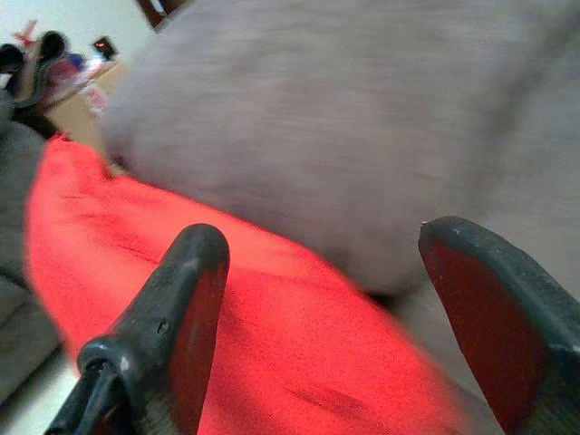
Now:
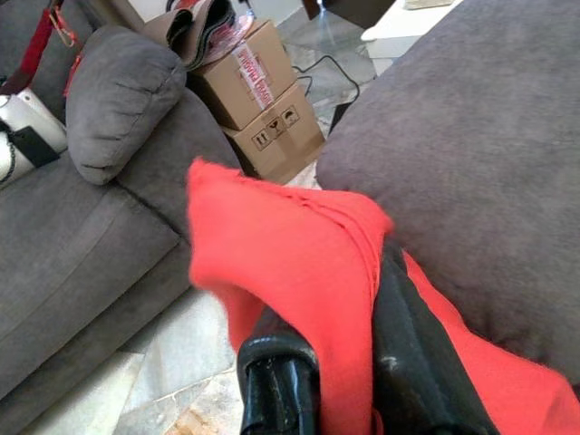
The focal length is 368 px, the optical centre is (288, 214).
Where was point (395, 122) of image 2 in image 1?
[145, 66]
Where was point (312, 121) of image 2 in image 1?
hidden
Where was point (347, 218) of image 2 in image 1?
moved
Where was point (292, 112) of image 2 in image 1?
hidden
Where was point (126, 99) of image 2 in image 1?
out of view
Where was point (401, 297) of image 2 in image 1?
on the gripper
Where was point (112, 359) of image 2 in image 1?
out of view
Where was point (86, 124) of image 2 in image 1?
out of view
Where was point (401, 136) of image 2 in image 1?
[147, 74]
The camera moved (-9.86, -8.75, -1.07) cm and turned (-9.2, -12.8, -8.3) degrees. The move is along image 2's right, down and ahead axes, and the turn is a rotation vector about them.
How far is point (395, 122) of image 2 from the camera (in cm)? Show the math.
In image 1: (145, 66)
Lens distortion: small
Corrected for the turn = (145, 66) rotated by (9.2, 12.8, 8.3) degrees = (253, -12)
Parallax in x = 253 − 395 = -142 px
Pixels from centre = 253 − 288 = -35 px
Depth = (focal length × move right − pixels from centre × move ahead) ÷ parallax = (368 × (-9.86) − (-35) × (-1.07)) ÷ (-142) = (-3628.48 − 37.45) ÷ (-142) = -3665.93 ÷ (-142) = 25.8 cm
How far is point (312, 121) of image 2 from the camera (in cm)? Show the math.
In image 1: hidden, so can't triangulate
Depth ≈ 107.9 cm
